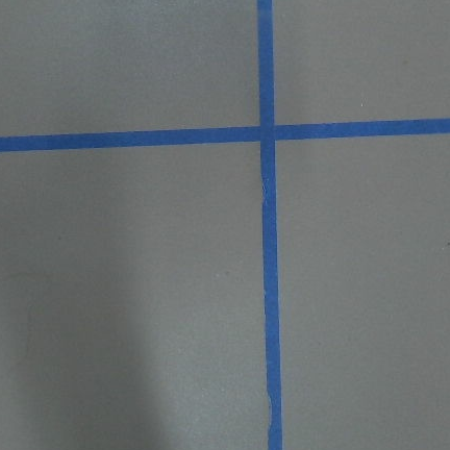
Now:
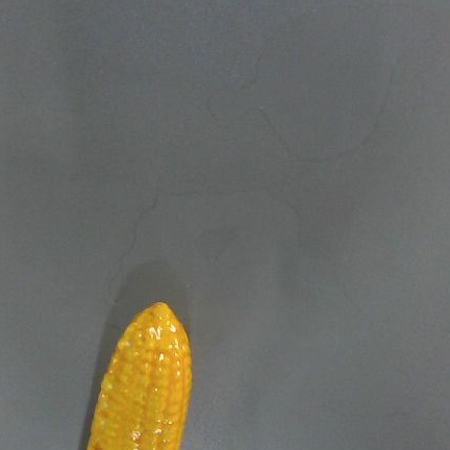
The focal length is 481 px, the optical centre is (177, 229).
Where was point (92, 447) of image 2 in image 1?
out of view
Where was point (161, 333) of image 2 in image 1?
out of view
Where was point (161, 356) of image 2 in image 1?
out of view
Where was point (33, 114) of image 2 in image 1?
out of view
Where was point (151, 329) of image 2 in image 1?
out of view
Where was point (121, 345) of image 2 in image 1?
out of view
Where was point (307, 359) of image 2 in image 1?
out of view
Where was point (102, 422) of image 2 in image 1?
out of view
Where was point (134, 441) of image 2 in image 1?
out of view
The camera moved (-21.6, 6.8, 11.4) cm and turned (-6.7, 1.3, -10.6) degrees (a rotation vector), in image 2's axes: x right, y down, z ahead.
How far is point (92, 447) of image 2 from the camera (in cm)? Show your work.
Same point in image 1: out of view, so can't triangulate
Estimated depth ≈ 21.6 cm
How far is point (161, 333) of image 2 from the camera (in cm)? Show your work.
Same point in image 1: out of view, so can't triangulate
Estimated depth ≈ 21.0 cm
